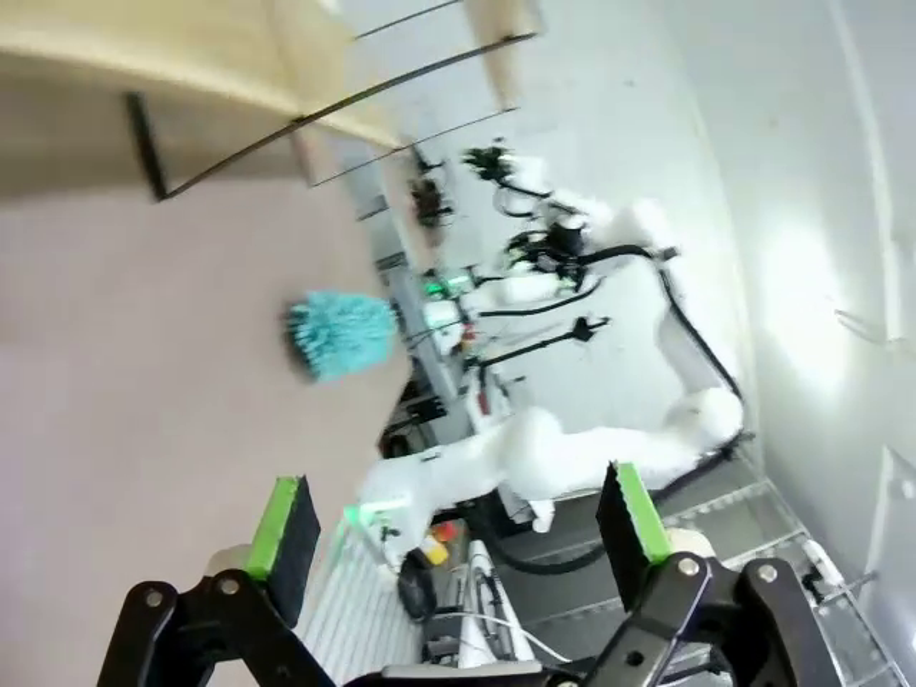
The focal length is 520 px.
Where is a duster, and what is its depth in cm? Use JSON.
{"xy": [341, 334], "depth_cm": 65.2}
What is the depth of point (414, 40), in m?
3.035
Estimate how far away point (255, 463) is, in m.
0.462
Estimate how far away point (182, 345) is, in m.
0.404
